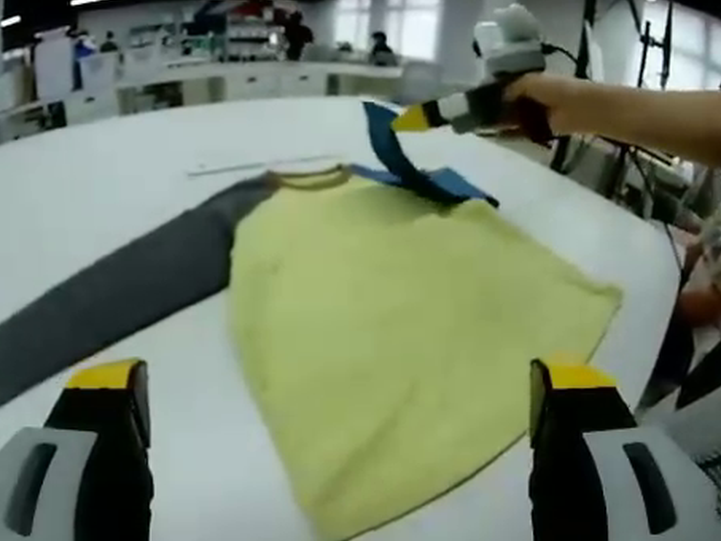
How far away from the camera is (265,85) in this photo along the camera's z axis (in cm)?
208.3

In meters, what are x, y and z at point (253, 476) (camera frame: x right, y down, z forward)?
(-0.055, 0.117, 0.156)

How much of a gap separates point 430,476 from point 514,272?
0.240 m

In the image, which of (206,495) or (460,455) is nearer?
(206,495)

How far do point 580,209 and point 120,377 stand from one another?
0.656 metres

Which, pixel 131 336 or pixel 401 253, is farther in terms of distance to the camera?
pixel 401 253

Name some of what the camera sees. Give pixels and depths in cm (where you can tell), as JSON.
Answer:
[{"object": "yellow-bodied garment", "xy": [411, 326], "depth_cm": 26.4}, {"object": "white table", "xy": [5, 214]}]

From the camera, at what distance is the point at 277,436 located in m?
0.180

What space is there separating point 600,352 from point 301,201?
0.371 meters

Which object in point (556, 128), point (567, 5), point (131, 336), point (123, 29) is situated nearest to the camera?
point (131, 336)

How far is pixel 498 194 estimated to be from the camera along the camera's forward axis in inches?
20.10

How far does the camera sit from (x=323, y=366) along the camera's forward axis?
8.76 inches

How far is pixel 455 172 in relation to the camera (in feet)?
1.757

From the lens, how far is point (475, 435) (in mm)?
191

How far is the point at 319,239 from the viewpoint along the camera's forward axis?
33.9 centimetres

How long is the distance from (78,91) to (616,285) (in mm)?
2589

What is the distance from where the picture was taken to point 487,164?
63.7 cm

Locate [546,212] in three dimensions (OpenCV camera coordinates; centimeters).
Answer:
(30.0, -8.2, 47.8)
